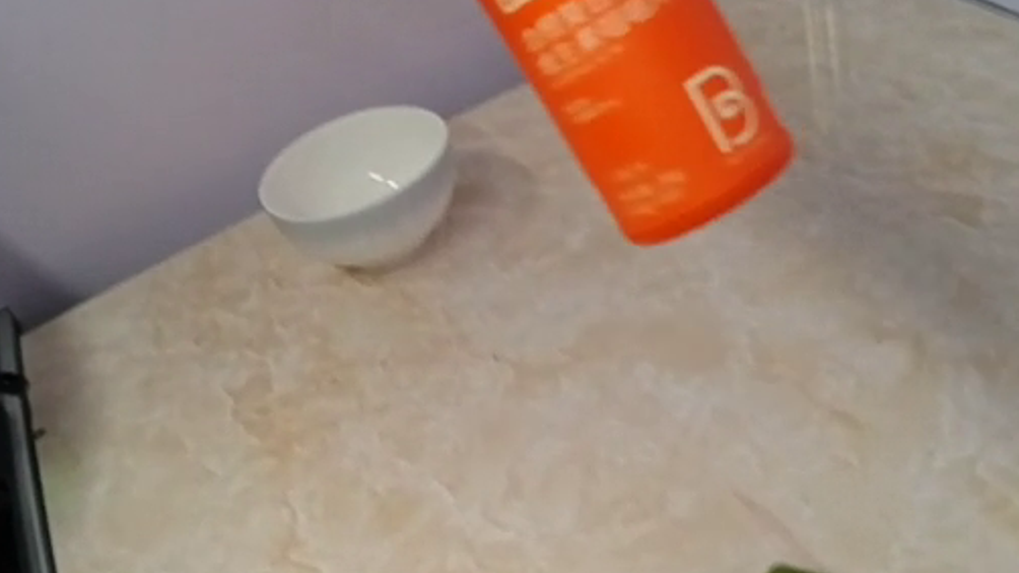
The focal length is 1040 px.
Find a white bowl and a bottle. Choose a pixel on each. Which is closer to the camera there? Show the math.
White bowl: pixel (356, 224), depth ≈ 57.2 cm
Bottle: pixel (603, 11), depth ≈ 24.5 cm
Compare the depths: 24.5 < 57.2
Answer: bottle
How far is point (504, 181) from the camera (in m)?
0.668
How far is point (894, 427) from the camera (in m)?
0.436
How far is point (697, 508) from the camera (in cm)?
43.4
